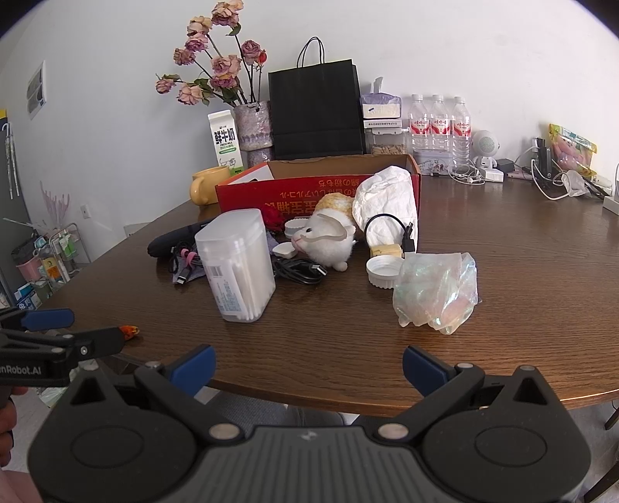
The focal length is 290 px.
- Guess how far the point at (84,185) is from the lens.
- Around 48 inches
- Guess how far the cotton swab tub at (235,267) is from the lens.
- Around 8 inches
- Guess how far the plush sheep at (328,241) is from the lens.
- Around 11 inches
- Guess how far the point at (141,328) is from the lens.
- Around 10 inches
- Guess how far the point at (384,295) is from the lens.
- Around 10 inches
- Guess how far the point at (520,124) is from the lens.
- Around 24 inches
